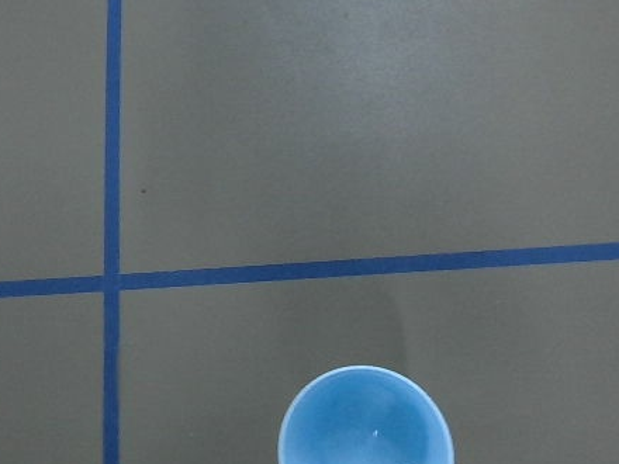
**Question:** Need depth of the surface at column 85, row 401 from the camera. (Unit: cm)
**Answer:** 38.8

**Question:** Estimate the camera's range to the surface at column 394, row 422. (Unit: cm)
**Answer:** 35.9

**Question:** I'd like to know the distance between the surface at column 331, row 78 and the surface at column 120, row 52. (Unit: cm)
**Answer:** 14.2

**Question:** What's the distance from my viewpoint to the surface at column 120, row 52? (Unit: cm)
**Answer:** 42.7

